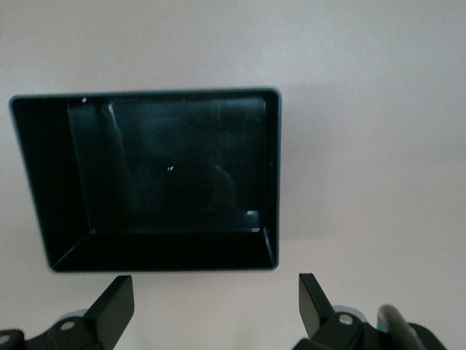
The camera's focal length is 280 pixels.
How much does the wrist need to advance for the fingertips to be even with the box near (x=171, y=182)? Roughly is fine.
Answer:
about 294mm
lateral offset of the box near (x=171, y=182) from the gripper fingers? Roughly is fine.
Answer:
88mm left
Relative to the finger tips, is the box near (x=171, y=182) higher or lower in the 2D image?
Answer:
higher
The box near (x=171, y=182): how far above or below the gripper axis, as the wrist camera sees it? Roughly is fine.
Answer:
16mm up
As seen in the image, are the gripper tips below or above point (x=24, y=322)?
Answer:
above
